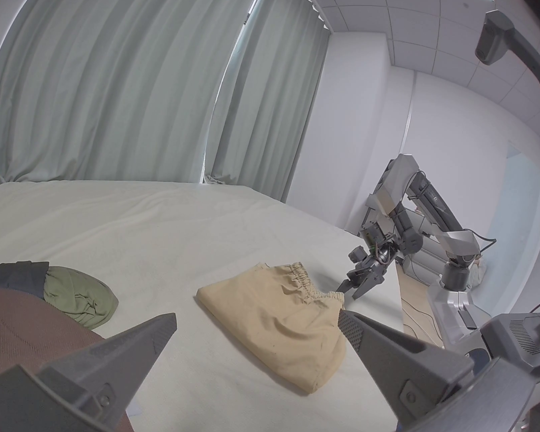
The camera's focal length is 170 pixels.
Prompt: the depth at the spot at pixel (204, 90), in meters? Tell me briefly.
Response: The spot at pixel (204, 90) sits 1.05 m from the camera.

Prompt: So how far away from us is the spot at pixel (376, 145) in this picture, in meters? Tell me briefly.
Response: From the viewpoint of this photo, the spot at pixel (376, 145) is 2.31 m away.

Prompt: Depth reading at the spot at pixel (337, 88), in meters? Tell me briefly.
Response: Relative to the camera, the spot at pixel (337, 88) sits at a depth of 1.93 m.

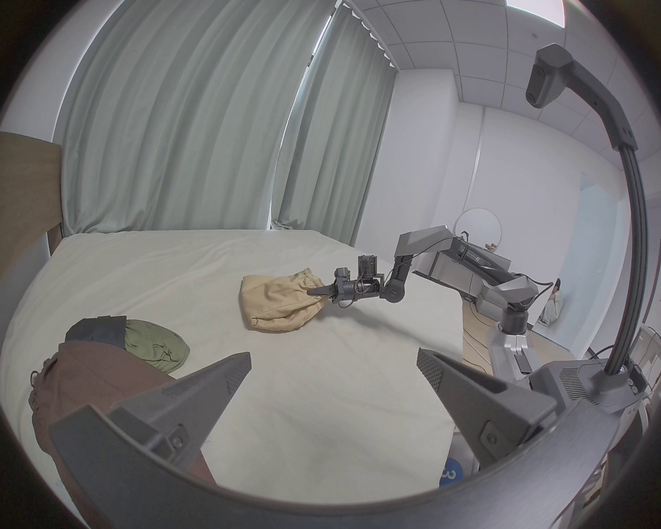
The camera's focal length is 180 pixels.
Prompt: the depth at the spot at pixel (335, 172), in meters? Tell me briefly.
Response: The spot at pixel (335, 172) sits 1.78 m from the camera.

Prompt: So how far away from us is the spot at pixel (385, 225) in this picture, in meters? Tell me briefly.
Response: From the viewpoint of this photo, the spot at pixel (385, 225) is 2.21 m away.

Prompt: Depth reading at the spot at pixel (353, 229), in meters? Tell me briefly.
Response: Relative to the camera, the spot at pixel (353, 229) sits at a depth of 2.34 m.

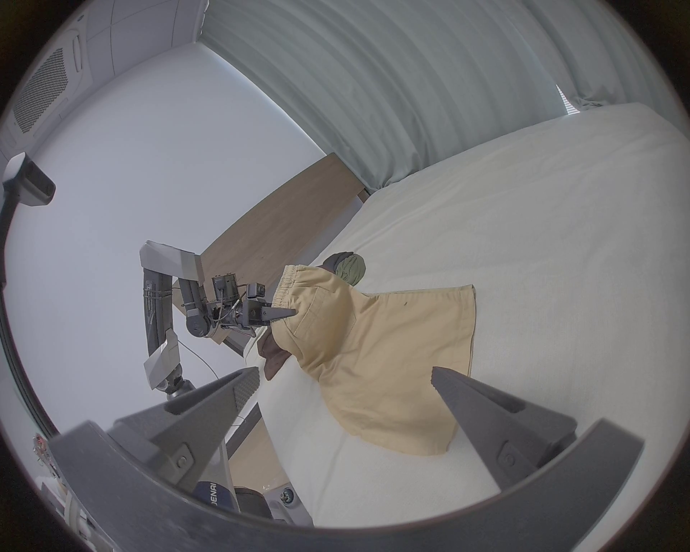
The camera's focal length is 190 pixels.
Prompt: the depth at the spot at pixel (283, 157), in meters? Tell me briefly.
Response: The spot at pixel (283, 157) sits 1.16 m from the camera.

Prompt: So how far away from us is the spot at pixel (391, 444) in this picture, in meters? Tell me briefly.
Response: From the viewpoint of this photo, the spot at pixel (391, 444) is 0.19 m away.

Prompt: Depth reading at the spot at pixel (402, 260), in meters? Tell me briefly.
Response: Relative to the camera, the spot at pixel (402, 260) sits at a depth of 0.48 m.

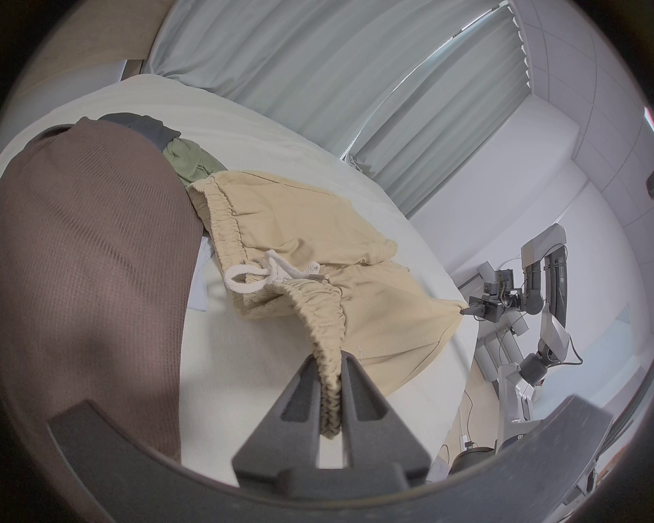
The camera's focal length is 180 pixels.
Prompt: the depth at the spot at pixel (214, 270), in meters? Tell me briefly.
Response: The spot at pixel (214, 270) sits 0.16 m from the camera.

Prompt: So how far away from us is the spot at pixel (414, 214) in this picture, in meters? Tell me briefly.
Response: From the viewpoint of this photo, the spot at pixel (414, 214) is 2.10 m away.

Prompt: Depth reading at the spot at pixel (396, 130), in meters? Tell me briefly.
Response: Relative to the camera, the spot at pixel (396, 130) sits at a depth of 1.15 m.

